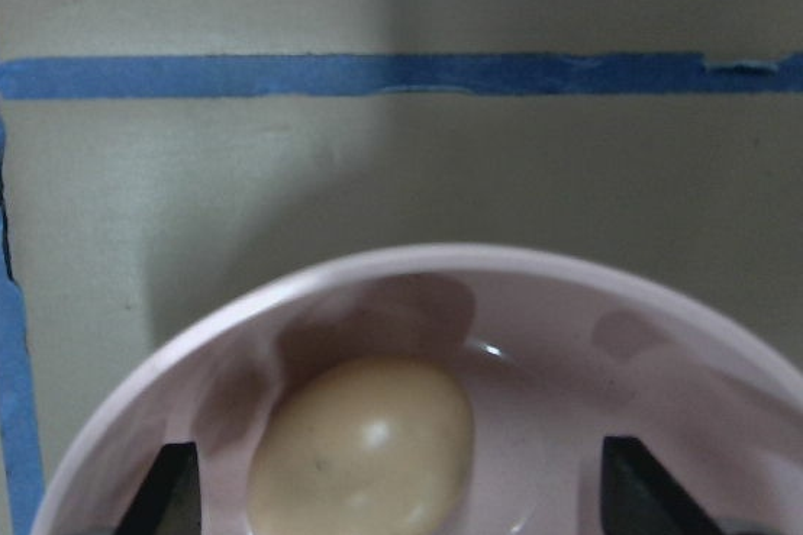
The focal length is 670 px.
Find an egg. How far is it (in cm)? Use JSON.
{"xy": [360, 469], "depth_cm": 15.2}
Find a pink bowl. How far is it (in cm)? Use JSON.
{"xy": [573, 353], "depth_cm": 17.0}
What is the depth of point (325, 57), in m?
0.162
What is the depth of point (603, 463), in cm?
14.6
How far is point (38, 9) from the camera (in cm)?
15.7
